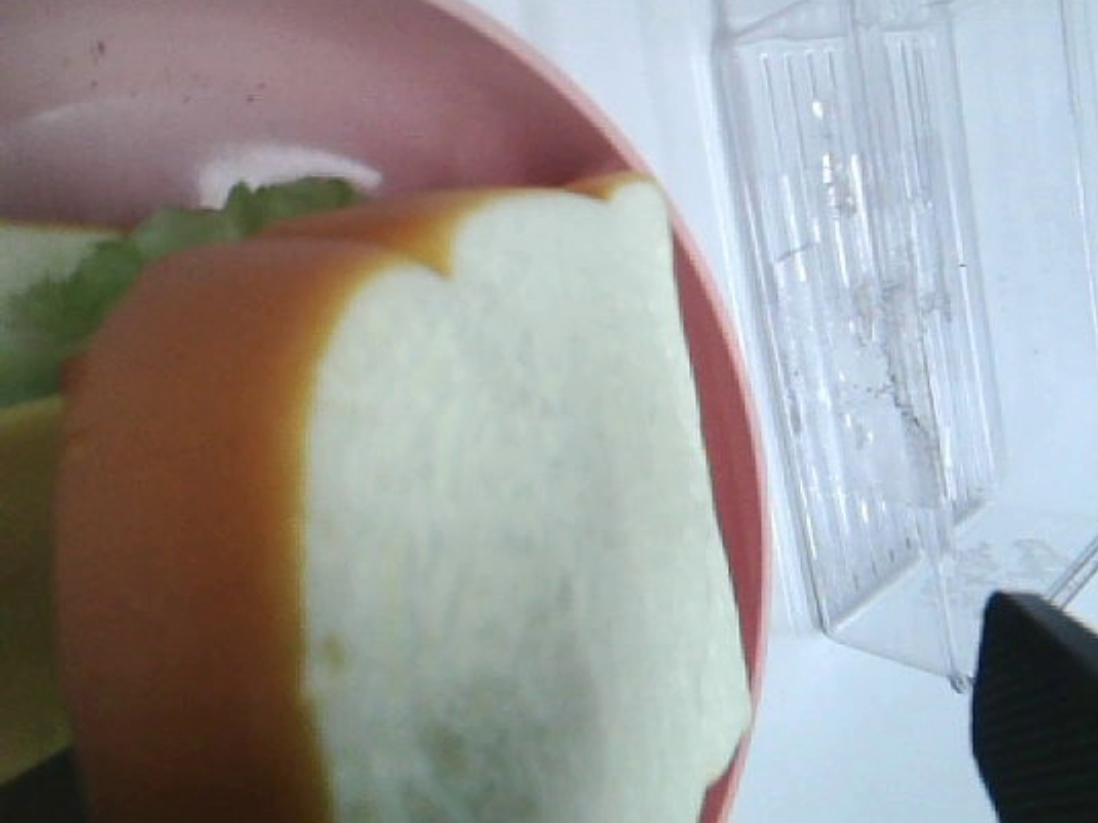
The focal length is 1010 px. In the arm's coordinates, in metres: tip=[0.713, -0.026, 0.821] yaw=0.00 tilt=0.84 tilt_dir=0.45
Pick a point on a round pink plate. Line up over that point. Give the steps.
Round pink plate: at (167, 79)
Where the gripper would land: (292, 564)
Error right in the image ≈ -0.024 m
Error up in the image ≈ 0.080 m
Image right, in the arm's axes = (cos(yaw), sin(yaw)) = (cos(0.00), sin(0.00)) = (1.000, 0.000)
Image up, in the arm's axes = (-sin(yaw), cos(yaw)) = (0.000, 1.000)
Move = error right × image right + error up × image up = -0.024 × (1.000, 0.000) + 0.080 × (0.000, 1.000) = (-0.024, 0.080) m
New position = tip + move = (0.713, -0.026) + (-0.024, 0.080) = (0.689, 0.054) m
Length of the move = √((-0.024)² + 0.080²) = 0.084 m
Already lined up (within 0.02 m)? 0.084 ≥ 0.02, so no
